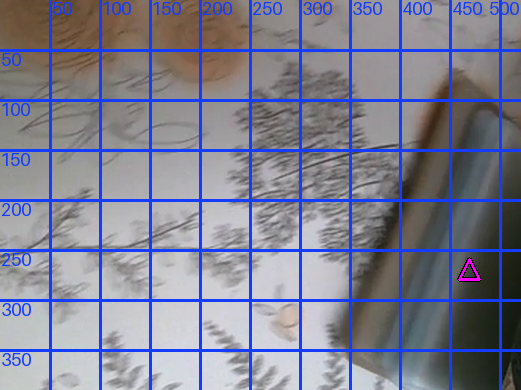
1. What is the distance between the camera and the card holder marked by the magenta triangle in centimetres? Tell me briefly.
18.8 cm or so.
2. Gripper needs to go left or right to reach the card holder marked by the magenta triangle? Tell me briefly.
Right.
